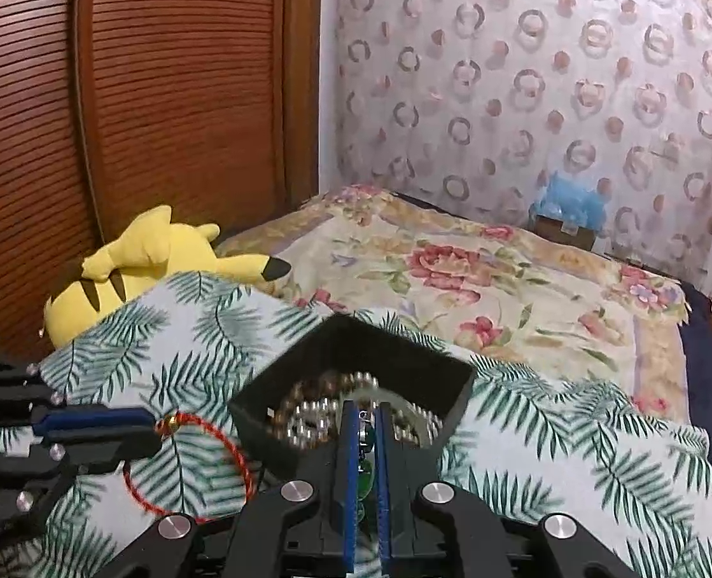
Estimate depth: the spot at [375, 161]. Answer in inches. I'd say 88 inches.
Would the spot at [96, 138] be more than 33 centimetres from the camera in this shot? Yes.
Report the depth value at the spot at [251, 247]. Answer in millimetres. It's about 1052 millimetres away.
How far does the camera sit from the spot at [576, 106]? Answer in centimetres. Its depth is about 153 centimetres.
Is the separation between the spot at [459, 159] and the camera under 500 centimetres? Yes.
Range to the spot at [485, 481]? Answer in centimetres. Close to 25 centimetres.
